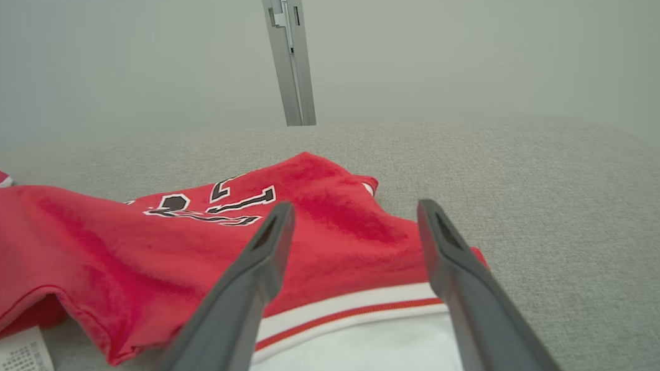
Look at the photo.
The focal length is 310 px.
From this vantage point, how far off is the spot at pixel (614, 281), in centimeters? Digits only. 19.6
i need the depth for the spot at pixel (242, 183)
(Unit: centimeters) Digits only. 25.2
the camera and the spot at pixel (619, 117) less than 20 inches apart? no
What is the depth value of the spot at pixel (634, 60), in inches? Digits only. 24.2
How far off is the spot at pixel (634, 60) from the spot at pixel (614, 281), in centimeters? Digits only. 71.5
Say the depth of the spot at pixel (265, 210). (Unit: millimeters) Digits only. 225
